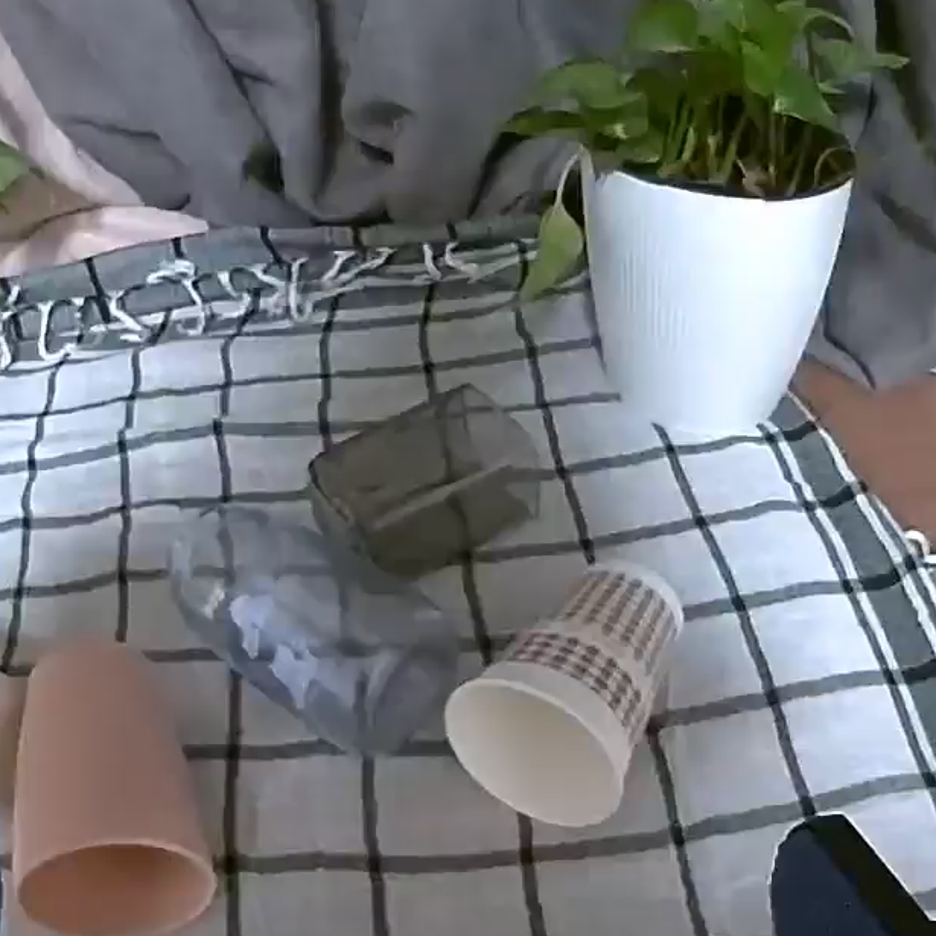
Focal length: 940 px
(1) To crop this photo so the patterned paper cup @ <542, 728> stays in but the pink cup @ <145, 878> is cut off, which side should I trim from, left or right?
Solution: Left
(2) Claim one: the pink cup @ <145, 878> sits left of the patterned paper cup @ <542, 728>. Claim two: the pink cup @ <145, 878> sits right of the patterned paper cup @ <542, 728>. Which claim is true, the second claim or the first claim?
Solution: The first claim
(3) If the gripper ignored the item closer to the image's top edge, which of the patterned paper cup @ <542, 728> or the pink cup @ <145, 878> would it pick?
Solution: The pink cup
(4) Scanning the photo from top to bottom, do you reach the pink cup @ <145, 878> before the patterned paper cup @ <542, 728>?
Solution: No
